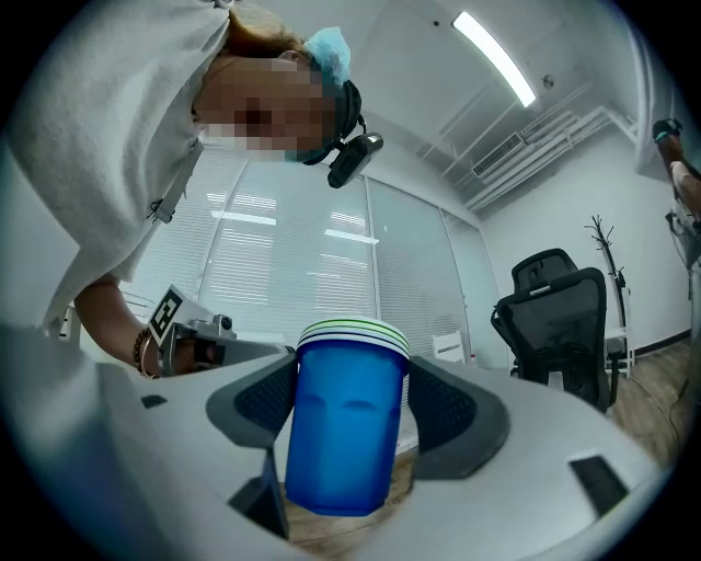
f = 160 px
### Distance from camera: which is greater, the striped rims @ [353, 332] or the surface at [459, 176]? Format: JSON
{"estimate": "surface at [459, 176]"}

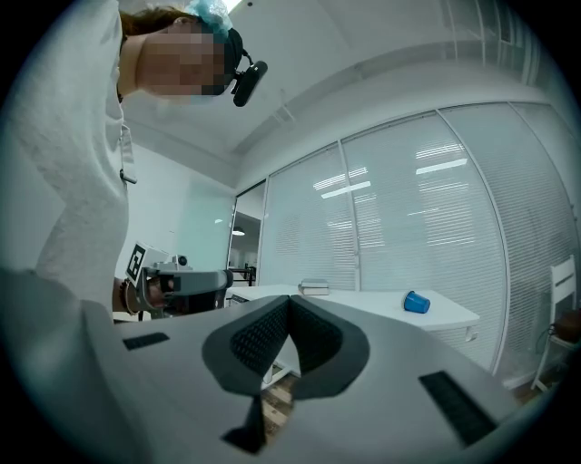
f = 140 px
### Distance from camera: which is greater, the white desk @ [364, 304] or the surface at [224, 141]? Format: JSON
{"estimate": "surface at [224, 141]"}

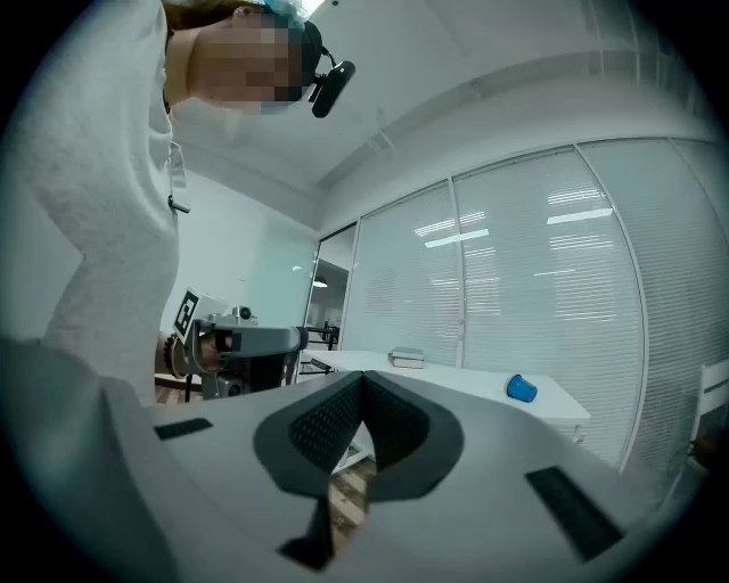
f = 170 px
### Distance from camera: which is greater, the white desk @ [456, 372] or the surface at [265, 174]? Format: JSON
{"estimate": "surface at [265, 174]"}

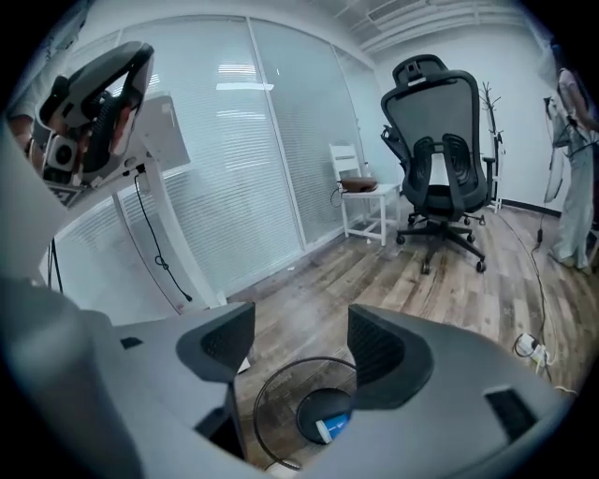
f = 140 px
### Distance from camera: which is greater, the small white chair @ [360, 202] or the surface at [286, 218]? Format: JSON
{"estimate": "small white chair @ [360, 202]"}

